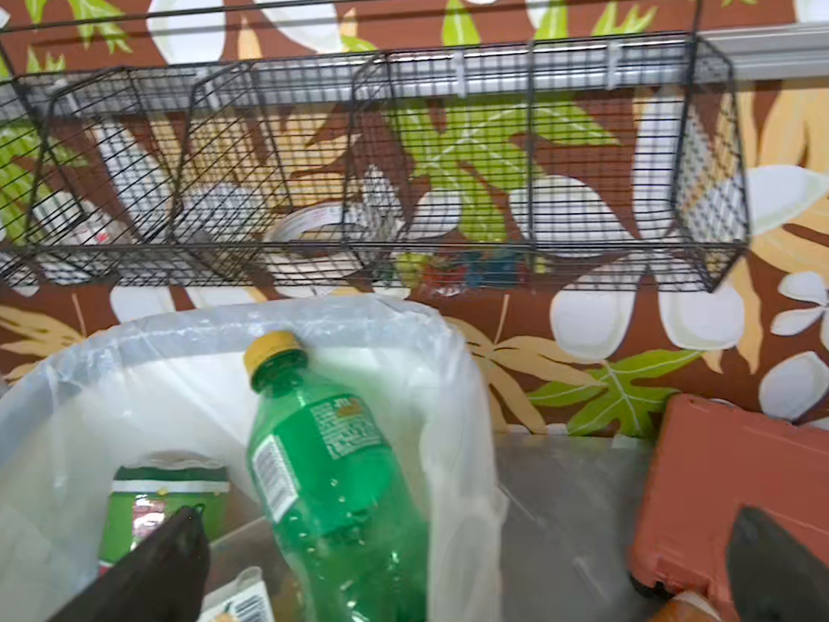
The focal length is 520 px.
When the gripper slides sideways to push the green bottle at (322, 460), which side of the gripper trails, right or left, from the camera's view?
right
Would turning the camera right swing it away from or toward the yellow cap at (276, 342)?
away from
